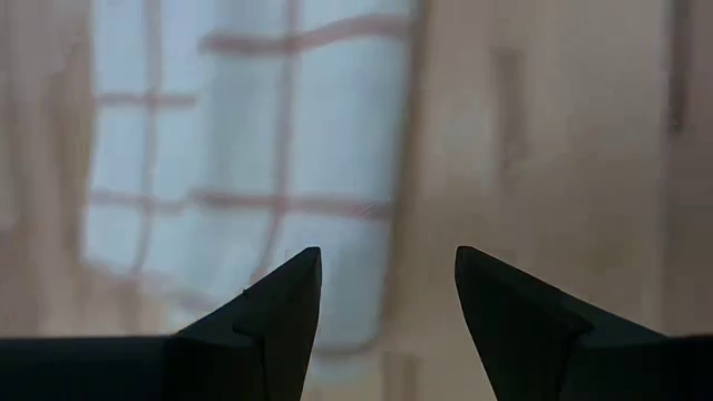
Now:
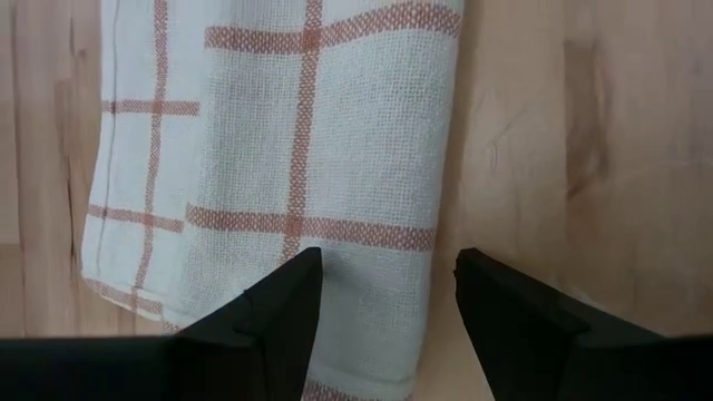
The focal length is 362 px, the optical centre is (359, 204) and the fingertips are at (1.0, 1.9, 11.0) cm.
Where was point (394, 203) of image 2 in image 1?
[362, 182]
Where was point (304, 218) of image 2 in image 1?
[289, 197]
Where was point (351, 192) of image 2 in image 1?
[327, 173]
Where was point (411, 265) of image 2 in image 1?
[377, 233]
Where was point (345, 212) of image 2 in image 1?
[323, 190]
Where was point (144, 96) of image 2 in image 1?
[138, 89]
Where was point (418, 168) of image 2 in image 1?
[381, 153]
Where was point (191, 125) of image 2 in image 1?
[184, 115]
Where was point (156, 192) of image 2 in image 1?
[150, 175]
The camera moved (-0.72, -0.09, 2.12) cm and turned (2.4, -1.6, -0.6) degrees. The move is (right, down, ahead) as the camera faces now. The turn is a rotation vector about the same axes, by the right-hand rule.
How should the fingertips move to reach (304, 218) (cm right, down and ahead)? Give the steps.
Match in image 1: (289, 197)
Lens distortion: small
Without the rotation = (289, 197) rotated by (-2.4, 1.6, 0.6) degrees = (299, 211)
Disparity in y = 211 - 218 = -7 px, too small to triangulate
Depth by eye: about 11.8 cm
Right of the camera = (x - centre x) * depth / focal length = (304 - 359) * 11.8 / 362 = -1.8 cm
Down from the camera = (y - centre y) * depth / focal length = (218 - 204) * 11.8 / 362 = 0.5 cm
Offset = (right, down, depth) - fingertips = (-1.8, 0.5, 11.8) - (1.0, 1.9, 11.0) = (-2.8, -1.4, 0.8) cm
Between the fingers? maybe
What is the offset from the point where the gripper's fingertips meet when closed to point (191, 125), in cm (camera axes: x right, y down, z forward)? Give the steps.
Match in image 1: (184, 115)
Lens distortion: small
Without the rotation = (184, 115) rotated by (-2.4, 1.6, 0.6) degrees = (199, 130)
Disparity in x = 199 - 191 = 8 px, too small to triangulate
Depth by eye: about 14.7 cm
Right of the camera = (x - centre x) * depth / focal length = (191 - 359) * 14.7 / 362 = -6.8 cm
Down from the camera = (y - centre y) * depth / focal length = (125 - 204) * 14.7 / 362 = -3.2 cm
Offset = (right, down, depth) - fingertips = (-6.8, -3.2, 14.7) - (1.0, 1.9, 11.0) = (-7.8, -5.1, 3.7) cm
Between the fingers? no
